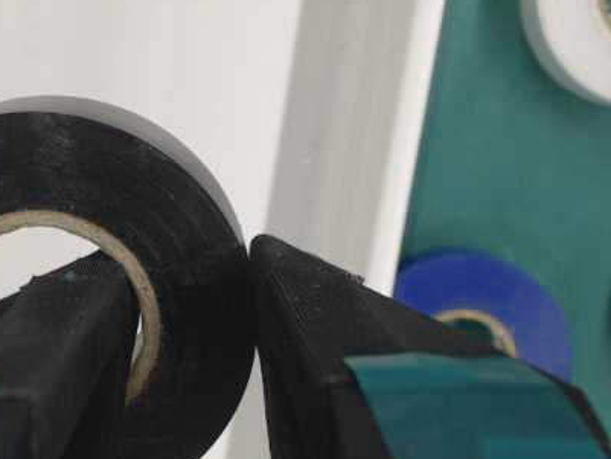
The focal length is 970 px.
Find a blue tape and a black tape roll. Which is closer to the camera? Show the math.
Blue tape: at (439, 282), depth ≈ 33.1 cm
Black tape roll: at (81, 166), depth ≈ 13.6 cm
Comparison: 13.6 < 33.1
Closer: black tape roll
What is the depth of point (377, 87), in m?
0.314
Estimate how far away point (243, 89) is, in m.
0.342
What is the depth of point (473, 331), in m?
0.338
